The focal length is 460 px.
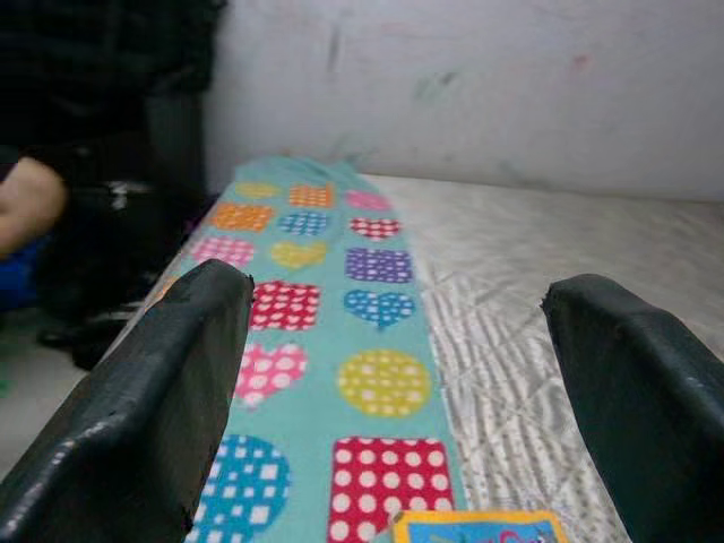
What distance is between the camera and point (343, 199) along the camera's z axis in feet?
3.849

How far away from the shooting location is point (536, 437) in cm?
56.7

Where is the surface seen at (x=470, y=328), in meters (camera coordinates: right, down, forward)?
(0.176, 0.102, 0.755)

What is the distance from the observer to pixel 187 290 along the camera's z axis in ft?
0.266

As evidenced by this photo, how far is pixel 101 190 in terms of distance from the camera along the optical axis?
3.609 ft

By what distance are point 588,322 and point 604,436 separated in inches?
0.78

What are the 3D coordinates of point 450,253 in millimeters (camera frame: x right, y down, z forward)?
(189, -26, 991)

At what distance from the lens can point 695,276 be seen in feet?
3.303

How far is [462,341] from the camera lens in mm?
722

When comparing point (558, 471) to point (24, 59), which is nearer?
point (558, 471)

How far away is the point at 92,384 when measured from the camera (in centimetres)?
5.9

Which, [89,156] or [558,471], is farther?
[89,156]

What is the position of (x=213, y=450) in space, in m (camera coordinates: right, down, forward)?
(-0.026, 0.032, 0.082)

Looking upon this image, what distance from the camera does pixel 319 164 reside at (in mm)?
1368

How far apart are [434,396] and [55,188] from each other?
771 mm

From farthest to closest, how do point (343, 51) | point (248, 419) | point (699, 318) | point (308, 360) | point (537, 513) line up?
point (343, 51), point (699, 318), point (308, 360), point (248, 419), point (537, 513)

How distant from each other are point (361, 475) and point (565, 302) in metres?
0.457

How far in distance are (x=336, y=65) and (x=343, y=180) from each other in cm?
33.2

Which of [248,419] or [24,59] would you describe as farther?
[24,59]

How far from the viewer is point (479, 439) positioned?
0.556 meters

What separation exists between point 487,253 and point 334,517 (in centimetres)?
68.7

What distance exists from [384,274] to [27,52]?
0.845m

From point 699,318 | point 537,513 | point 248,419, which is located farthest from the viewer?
point 699,318
